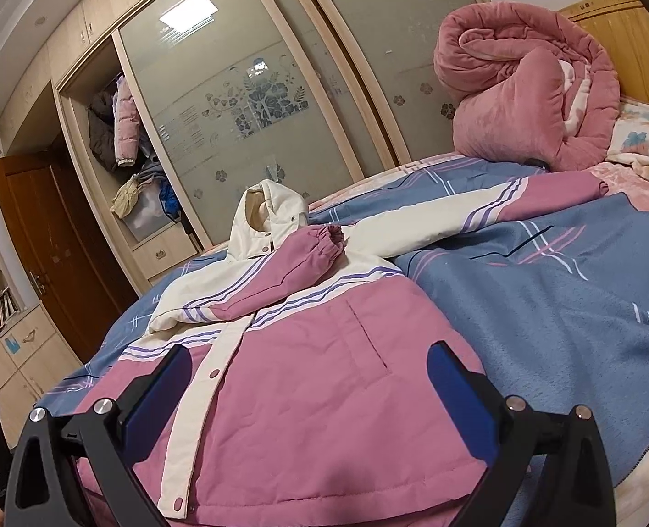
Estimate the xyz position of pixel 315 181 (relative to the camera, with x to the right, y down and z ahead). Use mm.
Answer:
(-36, -350, 1183)

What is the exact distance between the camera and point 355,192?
989 mm

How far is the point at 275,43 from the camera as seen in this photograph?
932 mm

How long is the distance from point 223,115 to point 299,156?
15.63 inches

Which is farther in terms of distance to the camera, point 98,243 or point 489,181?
point 98,243

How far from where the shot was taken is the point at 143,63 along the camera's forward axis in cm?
92.7

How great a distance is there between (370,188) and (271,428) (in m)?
0.85

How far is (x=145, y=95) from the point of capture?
3.283ft

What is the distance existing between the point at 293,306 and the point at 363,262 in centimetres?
11.5

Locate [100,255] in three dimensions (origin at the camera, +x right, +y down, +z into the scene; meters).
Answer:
(-1.967, -0.076, 1.920)

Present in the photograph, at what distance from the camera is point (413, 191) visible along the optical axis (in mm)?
691

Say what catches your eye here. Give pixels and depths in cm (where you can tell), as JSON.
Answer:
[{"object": "rolled pink quilt", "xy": [527, 85]}, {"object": "jacket", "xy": [315, 406], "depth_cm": 20.0}, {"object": "blue bedspread", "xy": [568, 296]}, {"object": "wooden headboard", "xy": [623, 25]}]

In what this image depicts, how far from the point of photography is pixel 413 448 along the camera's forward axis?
0.449 feet

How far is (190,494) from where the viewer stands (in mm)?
159

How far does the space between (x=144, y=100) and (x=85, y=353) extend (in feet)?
5.87

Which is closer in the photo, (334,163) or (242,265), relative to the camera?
(242,265)

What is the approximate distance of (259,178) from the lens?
1184 mm

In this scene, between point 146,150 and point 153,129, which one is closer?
point 153,129
